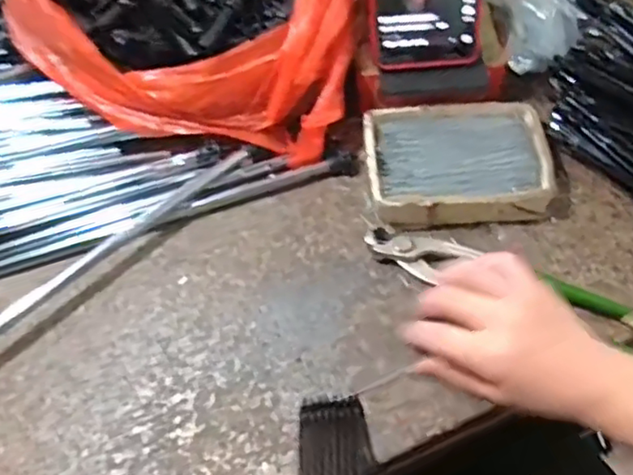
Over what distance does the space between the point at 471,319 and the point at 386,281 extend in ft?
0.293

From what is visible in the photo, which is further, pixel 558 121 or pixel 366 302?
pixel 558 121

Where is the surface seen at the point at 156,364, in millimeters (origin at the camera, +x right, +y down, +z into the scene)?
(-101, 83, 422)

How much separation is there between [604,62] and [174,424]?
403 millimetres

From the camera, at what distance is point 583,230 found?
17.46 inches

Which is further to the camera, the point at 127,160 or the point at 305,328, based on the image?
the point at 127,160

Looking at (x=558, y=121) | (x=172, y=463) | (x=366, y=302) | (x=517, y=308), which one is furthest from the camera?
(x=558, y=121)

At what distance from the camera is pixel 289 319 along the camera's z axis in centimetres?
42.9

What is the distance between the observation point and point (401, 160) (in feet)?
1.533

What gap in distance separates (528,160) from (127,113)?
0.967ft

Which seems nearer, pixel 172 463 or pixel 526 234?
pixel 172 463

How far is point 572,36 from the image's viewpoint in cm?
47.4

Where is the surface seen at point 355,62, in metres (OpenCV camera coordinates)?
(0.032, -0.133, 0.482)

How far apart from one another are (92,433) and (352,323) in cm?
17.4

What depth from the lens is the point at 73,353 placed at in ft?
1.416

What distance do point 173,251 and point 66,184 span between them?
0.100m

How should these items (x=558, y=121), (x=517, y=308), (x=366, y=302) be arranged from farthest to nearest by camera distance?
(x=558, y=121)
(x=366, y=302)
(x=517, y=308)

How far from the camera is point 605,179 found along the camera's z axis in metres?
0.466

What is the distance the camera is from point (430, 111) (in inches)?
18.33

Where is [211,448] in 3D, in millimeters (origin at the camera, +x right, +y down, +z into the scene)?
(-62, 130, 392)

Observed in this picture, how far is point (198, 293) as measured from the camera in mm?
445

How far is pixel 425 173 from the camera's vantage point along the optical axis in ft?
1.478
